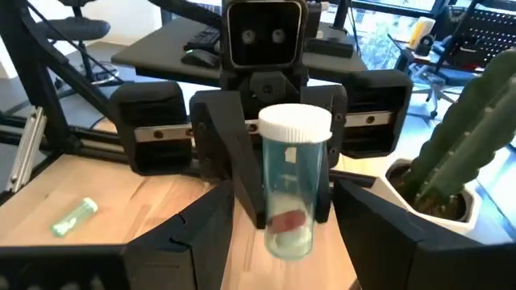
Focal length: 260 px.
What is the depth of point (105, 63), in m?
2.645
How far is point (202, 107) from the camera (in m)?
0.146
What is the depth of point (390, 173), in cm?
40.5
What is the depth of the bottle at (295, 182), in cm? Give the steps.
Actual size ≈ 6.3 cm
Endpoints: (295, 104), (295, 259)
Apparent size = 259 − 104 = 155 px
Depth = focal length × actual size / apparent size = 260 × 6.3 / 155 = 10.6 cm
